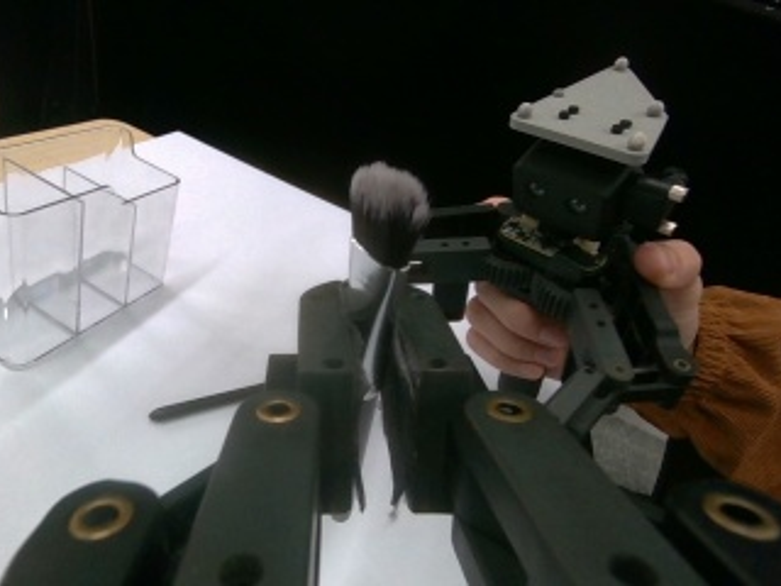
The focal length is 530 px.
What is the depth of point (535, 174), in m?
0.218
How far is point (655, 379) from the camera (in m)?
0.190
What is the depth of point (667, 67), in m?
0.726
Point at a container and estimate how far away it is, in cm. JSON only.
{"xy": [54, 206], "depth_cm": 25.8}
